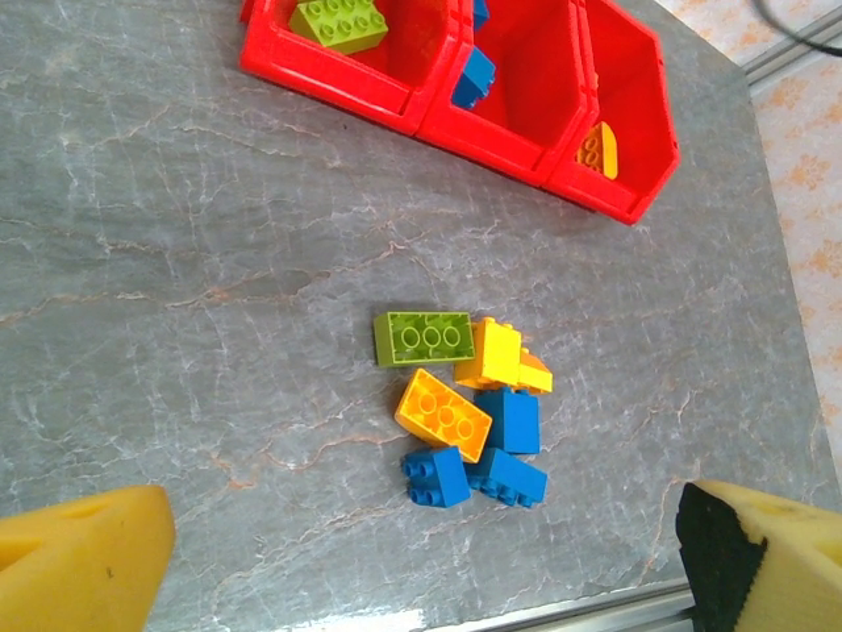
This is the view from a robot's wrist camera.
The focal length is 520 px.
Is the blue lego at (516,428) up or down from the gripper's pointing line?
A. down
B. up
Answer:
A.
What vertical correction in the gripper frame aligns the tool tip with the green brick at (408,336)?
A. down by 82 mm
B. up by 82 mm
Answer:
A.
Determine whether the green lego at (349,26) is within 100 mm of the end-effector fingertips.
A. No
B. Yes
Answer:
A.
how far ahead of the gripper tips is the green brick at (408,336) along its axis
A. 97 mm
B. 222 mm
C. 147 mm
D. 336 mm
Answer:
B.
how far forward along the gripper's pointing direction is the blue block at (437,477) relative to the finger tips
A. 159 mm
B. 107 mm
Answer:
A.
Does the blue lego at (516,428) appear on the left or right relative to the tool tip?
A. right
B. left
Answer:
A.
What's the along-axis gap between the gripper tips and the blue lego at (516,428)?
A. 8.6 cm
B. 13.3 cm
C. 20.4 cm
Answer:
C.
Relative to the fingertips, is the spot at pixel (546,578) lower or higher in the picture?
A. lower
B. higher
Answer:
A.
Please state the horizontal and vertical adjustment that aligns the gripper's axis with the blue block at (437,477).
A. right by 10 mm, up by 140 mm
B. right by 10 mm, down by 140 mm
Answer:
B.
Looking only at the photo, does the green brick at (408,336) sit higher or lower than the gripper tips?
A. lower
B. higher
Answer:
B.
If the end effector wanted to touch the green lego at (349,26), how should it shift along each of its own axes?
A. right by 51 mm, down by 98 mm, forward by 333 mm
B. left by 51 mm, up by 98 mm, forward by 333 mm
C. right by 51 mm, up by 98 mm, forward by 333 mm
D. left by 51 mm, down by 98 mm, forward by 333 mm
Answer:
B.
